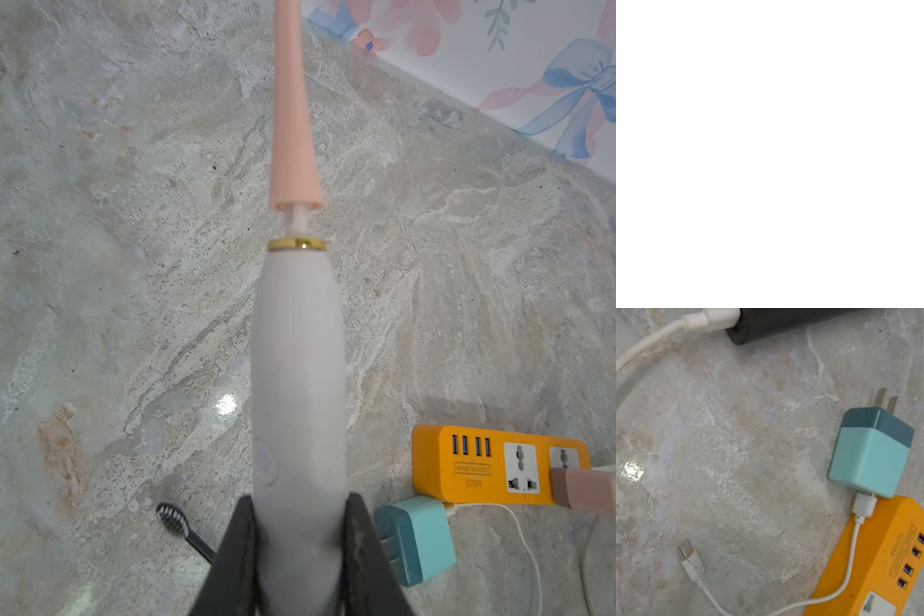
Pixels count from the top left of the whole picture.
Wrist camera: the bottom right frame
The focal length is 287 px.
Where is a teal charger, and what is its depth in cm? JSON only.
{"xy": [871, 450], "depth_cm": 16.9}
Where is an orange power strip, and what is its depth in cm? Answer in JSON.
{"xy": [868, 585], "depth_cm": 17.8}
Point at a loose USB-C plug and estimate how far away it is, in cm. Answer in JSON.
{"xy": [691, 562], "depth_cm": 15.2}
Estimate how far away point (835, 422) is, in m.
0.188
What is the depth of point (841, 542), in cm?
20.0
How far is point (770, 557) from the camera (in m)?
0.179
